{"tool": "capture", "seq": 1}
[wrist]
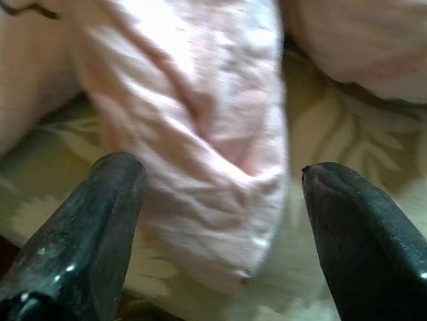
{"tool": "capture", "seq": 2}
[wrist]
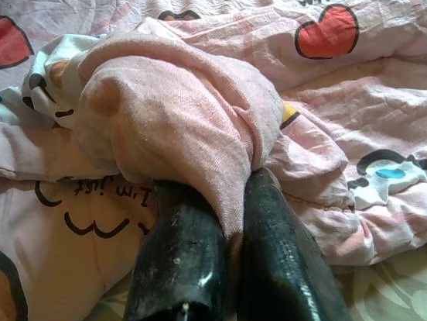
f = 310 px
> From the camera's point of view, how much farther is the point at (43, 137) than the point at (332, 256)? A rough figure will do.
4 cm
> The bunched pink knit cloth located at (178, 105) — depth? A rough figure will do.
7 cm
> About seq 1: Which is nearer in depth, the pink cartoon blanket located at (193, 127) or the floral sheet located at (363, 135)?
the pink cartoon blanket
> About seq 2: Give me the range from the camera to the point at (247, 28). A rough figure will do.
33 cm
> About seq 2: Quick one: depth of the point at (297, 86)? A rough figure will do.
34 cm
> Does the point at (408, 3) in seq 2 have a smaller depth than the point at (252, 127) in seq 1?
no
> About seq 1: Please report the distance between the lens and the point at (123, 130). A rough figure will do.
11 cm
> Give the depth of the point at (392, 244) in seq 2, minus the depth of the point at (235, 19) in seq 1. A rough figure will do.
13 cm
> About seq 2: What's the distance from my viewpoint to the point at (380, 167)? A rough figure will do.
30 cm
